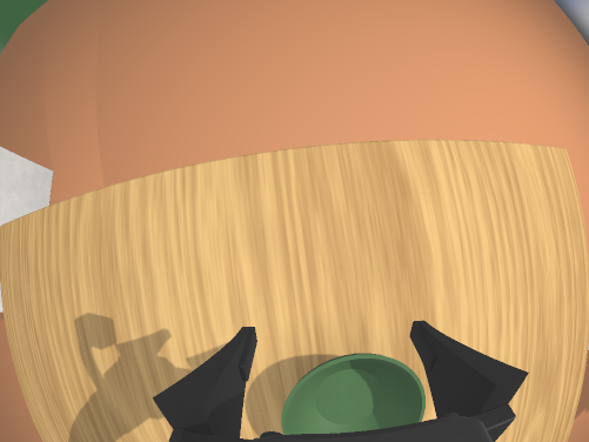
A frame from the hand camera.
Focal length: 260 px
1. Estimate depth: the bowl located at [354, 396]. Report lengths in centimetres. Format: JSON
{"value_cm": 17.9}
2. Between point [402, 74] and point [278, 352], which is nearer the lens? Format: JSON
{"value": "point [278, 352]"}
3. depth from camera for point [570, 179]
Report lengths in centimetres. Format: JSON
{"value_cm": 21.1}
